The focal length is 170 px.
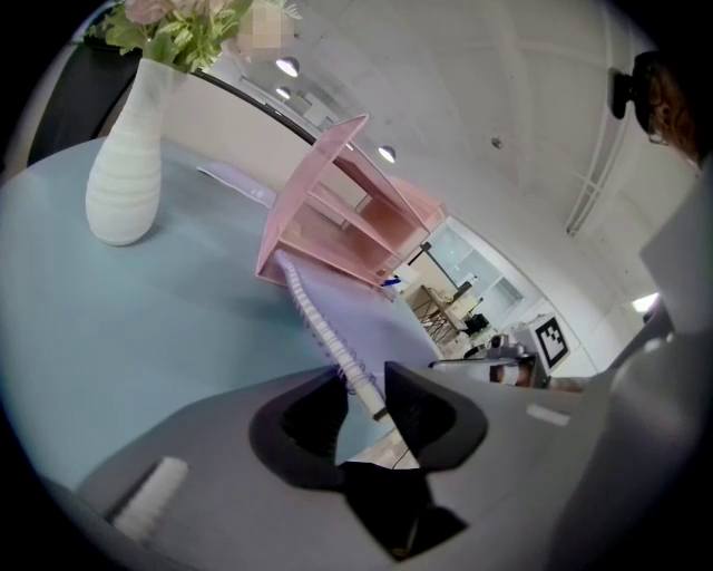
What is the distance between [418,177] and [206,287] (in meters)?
5.190

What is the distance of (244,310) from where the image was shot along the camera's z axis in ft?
0.630

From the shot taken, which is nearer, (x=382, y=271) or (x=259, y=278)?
(x=259, y=278)

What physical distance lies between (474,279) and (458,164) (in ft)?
9.331

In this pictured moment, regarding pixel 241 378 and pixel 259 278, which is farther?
pixel 259 278

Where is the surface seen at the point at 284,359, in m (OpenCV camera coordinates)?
(-0.092, 0.098, 0.187)

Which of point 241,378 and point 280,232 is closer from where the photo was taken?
point 241,378

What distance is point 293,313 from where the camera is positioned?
9.89 inches

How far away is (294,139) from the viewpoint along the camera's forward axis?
49.2 cm

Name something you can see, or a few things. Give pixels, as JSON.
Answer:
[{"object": "spiral binding", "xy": [333, 341]}, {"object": "organizer", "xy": [345, 212]}]

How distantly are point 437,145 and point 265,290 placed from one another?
5.239 m

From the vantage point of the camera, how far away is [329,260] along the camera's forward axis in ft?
0.930

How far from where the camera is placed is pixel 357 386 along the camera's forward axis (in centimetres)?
8.1

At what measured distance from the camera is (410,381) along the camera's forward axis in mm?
73

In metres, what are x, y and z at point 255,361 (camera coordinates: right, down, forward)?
(-0.115, 0.091, 0.159)

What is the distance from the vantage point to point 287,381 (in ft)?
0.220

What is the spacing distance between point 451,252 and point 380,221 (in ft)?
17.653

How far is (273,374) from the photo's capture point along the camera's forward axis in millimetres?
164
